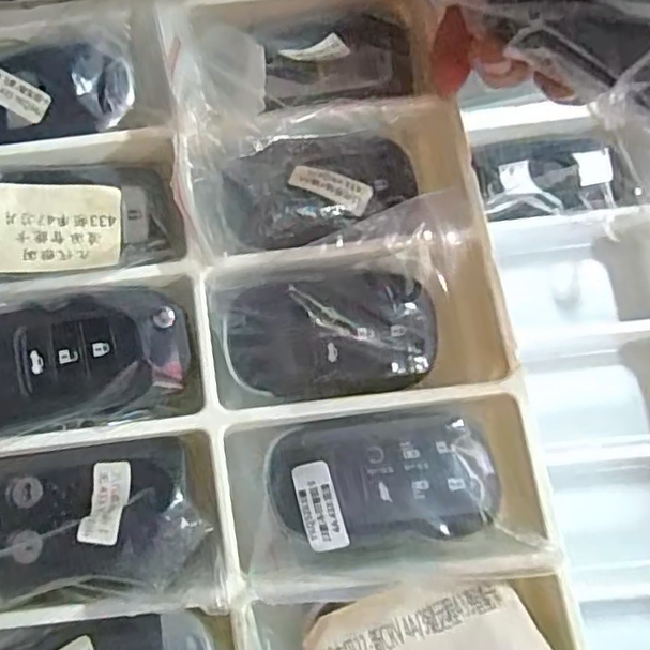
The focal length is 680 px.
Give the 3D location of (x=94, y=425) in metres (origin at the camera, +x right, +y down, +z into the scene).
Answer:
(-0.064, 0.028, 0.177)

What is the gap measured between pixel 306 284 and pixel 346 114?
0.056 metres

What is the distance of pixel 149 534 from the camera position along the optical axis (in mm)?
168

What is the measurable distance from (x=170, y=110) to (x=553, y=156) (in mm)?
172

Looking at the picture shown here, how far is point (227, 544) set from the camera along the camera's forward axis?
175 millimetres

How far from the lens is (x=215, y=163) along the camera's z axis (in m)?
0.200

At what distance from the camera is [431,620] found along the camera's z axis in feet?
0.606

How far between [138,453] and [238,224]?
0.074 meters

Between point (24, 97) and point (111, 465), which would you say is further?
point (24, 97)

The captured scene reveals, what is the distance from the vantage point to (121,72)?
0.689 feet

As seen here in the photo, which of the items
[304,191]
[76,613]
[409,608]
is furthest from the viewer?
[304,191]

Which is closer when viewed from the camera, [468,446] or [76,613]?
[76,613]

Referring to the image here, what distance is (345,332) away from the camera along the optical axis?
0.201 metres

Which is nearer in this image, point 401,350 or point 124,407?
point 124,407

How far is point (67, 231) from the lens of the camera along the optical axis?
0.196 m

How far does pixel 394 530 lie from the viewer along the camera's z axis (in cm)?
18.2

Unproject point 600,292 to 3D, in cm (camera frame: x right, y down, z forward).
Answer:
(10.8, -1.3, 30.6)

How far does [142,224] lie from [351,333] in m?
0.073

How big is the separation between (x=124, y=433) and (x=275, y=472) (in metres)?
0.043

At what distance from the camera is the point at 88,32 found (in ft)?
0.688

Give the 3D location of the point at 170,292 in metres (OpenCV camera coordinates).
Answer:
(-0.047, -0.009, 0.195)

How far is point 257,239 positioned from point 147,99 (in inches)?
2.32

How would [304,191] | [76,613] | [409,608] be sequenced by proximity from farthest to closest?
[304,191]
[409,608]
[76,613]
